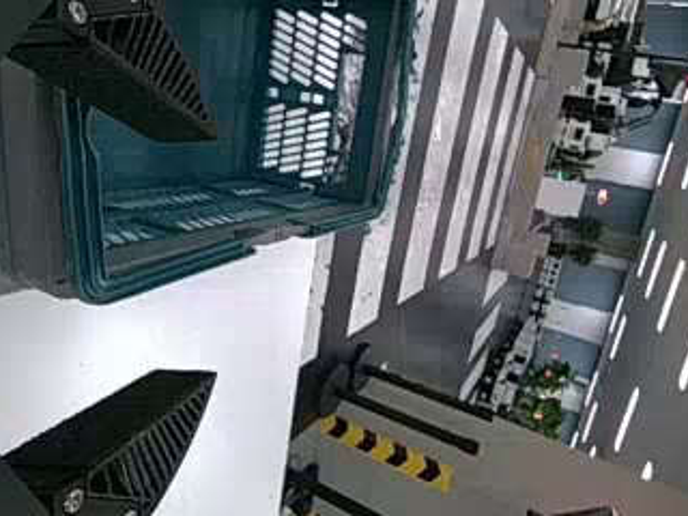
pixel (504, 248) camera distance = 651 centimetres
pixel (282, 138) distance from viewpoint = 47 centimetres
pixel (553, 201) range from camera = 811 centimetres
